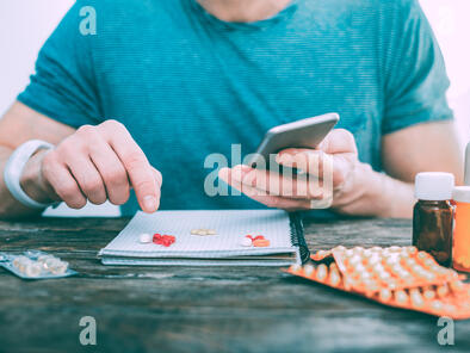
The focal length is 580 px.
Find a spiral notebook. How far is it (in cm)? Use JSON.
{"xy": [209, 243], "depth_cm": 54.6}
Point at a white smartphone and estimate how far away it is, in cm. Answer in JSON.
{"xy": [294, 136], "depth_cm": 55.0}
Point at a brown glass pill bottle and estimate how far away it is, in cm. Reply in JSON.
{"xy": [433, 215], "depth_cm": 51.5}
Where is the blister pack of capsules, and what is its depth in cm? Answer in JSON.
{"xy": [402, 279], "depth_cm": 44.6}
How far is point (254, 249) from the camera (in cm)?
51.5
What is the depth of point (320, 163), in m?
0.60
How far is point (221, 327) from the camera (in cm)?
39.6
